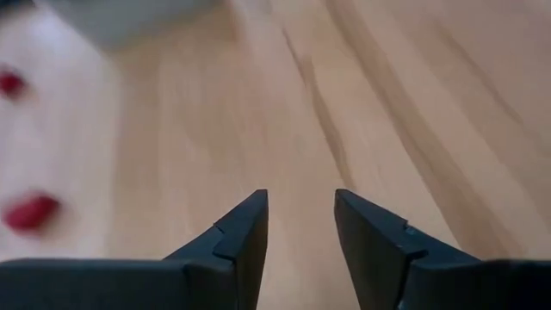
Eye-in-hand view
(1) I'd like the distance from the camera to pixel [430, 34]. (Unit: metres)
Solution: Its depth is about 0.228 metres.
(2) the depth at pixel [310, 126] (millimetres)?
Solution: Depth: 216 millimetres.
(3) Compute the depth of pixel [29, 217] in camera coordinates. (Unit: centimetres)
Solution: I'd estimate 22.6 centimetres.
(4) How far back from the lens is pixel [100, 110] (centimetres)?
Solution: Approximately 29.4 centimetres.
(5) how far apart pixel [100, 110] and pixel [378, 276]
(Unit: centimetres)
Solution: Straight line: 31.9 centimetres.
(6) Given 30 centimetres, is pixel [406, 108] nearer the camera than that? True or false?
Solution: True.
